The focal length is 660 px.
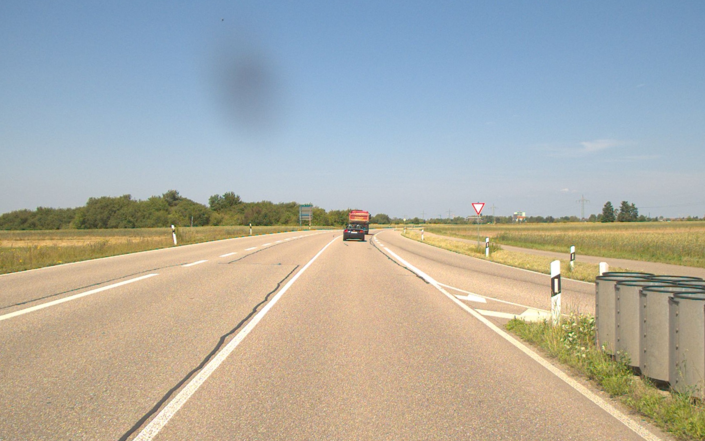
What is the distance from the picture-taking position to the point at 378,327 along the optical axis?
963 cm

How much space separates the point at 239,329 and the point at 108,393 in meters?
3.38

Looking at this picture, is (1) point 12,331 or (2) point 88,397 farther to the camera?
(1) point 12,331

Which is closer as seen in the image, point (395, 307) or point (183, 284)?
point (395, 307)

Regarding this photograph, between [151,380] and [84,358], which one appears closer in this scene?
[151,380]

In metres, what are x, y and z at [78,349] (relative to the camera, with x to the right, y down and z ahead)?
(-3.21, 1.44, 7.78)

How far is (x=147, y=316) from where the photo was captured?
34.2 feet

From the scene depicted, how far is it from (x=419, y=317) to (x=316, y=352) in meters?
3.32

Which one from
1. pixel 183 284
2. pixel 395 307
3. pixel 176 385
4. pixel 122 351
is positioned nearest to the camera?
pixel 176 385

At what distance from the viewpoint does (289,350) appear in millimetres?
7821

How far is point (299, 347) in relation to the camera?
801 cm

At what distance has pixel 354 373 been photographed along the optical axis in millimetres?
6803

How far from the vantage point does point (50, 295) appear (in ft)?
42.9

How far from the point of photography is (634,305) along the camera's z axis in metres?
6.72

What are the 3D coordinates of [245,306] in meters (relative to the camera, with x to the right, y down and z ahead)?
(-1.89, 1.44, 11.60)

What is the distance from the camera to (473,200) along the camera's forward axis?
4009 cm

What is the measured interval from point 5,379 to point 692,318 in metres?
6.31

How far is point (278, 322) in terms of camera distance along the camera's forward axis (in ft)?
32.9

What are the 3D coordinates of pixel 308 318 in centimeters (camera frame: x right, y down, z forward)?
(-68, 146, 1029)

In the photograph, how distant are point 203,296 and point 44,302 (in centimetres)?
284

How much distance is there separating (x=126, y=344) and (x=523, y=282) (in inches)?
488

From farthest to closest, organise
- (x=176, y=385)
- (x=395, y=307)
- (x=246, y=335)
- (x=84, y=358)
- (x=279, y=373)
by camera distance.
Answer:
1. (x=395, y=307)
2. (x=246, y=335)
3. (x=84, y=358)
4. (x=279, y=373)
5. (x=176, y=385)

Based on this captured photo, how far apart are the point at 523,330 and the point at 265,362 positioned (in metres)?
3.99
